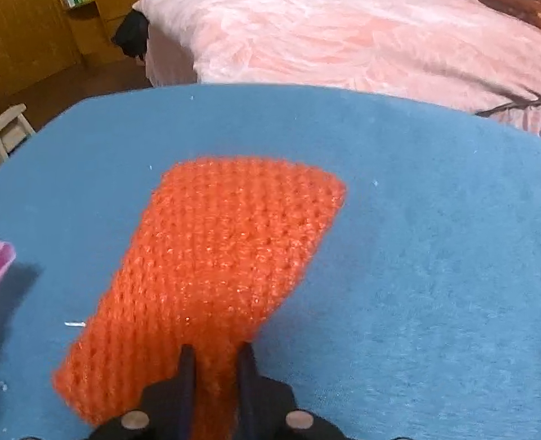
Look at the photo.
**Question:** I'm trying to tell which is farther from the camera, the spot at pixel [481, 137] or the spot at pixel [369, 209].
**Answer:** spot at pixel [481, 137]

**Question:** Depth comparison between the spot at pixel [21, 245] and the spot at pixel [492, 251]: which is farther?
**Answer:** spot at pixel [21, 245]

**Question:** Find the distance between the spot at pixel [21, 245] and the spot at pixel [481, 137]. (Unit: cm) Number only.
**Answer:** 38.5

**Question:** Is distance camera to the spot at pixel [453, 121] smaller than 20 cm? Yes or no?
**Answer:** no

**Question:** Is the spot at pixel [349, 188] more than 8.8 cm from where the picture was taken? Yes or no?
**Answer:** yes

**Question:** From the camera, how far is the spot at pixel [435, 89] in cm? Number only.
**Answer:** 47.4

